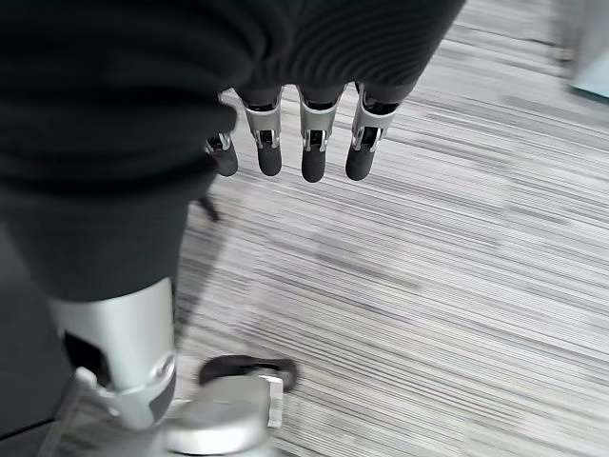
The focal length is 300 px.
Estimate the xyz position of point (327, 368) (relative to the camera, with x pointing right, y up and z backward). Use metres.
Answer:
(0.067, -0.223, -0.534)

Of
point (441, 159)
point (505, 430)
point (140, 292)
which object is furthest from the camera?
point (441, 159)

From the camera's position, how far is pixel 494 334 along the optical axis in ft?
1.762

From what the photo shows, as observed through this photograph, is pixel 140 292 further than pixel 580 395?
No

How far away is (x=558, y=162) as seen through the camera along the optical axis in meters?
0.635

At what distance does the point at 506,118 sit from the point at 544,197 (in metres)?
0.196

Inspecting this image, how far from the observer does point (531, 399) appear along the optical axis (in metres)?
0.506

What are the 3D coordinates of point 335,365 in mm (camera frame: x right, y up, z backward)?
(80, -216, -534)

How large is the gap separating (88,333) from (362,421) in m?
0.547

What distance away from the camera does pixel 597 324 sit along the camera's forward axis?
0.538 meters

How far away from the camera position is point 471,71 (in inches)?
28.08

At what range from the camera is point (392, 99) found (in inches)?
4.01

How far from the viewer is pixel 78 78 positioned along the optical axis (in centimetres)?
4.6

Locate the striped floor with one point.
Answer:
(457, 276)

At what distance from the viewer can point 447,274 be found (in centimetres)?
57.2

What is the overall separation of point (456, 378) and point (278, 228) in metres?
0.418

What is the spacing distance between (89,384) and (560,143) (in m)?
0.890

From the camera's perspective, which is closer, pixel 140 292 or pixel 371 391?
pixel 140 292
